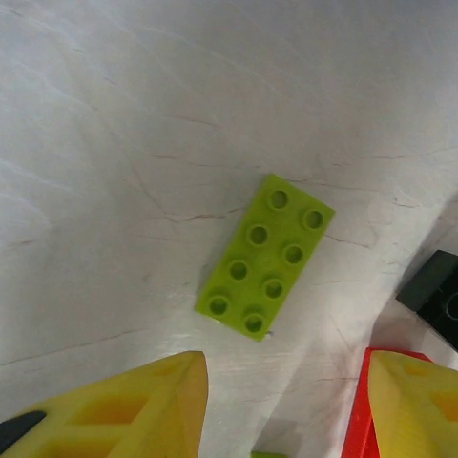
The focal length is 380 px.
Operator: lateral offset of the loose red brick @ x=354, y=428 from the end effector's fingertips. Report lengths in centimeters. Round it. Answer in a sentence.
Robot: The lateral offset of the loose red brick @ x=354, y=428 from the gripper fingertips is 3 cm right.
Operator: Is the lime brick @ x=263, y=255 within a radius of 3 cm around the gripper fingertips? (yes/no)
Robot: No
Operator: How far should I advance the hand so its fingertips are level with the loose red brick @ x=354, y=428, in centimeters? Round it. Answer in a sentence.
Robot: The forward distance from the fingertips along the gripper's axis to the loose red brick @ x=354, y=428 is 5 cm.
